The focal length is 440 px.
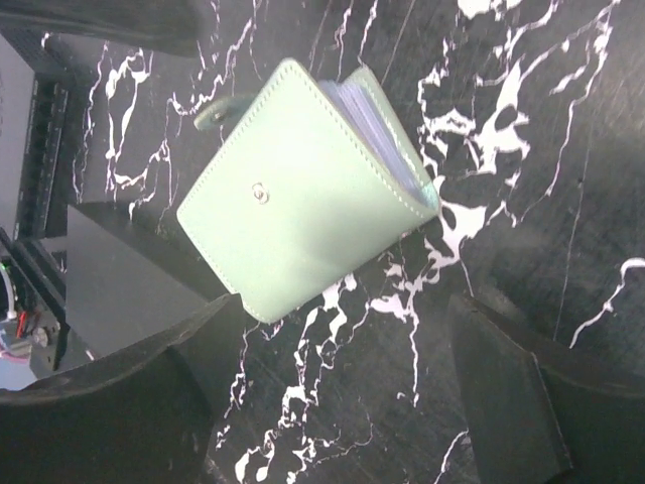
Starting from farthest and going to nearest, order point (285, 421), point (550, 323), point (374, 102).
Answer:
point (285, 421) → point (374, 102) → point (550, 323)

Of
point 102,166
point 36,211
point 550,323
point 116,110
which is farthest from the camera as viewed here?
point 36,211

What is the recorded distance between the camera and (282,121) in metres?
0.170

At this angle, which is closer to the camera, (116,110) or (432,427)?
(432,427)

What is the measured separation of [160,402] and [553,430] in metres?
0.074

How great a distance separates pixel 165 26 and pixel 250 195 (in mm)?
75

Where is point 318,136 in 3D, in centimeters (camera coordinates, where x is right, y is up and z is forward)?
(-0.1, 4.0, 16.6)

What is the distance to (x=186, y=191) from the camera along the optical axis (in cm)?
27.7

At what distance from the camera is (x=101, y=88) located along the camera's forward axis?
31.9 cm

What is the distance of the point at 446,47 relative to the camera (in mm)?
165

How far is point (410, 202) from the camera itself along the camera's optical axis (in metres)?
0.165

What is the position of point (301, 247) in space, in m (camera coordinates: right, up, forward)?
(-0.008, -0.002, 0.188)

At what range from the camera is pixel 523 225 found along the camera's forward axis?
0.157 metres

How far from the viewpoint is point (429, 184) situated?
0.177 meters

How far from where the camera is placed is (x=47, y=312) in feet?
1.413

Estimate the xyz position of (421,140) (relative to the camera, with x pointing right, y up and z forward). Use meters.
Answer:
(0.041, 0.041, 0.177)

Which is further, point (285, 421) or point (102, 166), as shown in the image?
point (102, 166)

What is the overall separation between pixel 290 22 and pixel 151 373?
0.179 m

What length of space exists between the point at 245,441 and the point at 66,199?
0.828ft

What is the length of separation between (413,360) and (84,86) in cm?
30.8

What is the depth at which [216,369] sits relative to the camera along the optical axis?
0.398ft

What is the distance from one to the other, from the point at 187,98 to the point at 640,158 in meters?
0.230

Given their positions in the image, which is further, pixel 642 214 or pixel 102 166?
pixel 102 166
